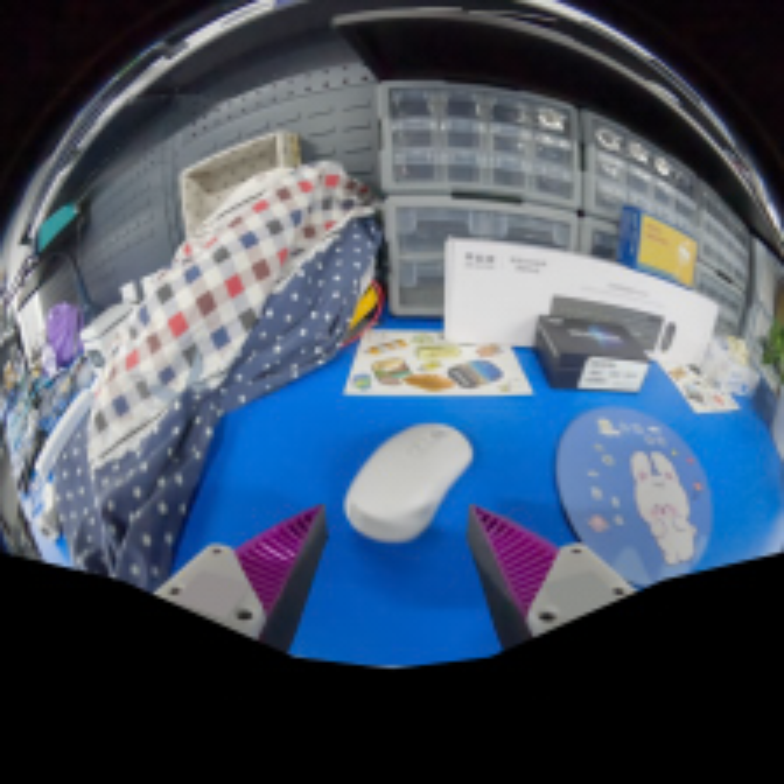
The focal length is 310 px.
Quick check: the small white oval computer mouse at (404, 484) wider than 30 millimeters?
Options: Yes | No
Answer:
Yes
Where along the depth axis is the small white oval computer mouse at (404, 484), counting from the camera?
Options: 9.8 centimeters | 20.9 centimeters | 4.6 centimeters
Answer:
20.9 centimeters
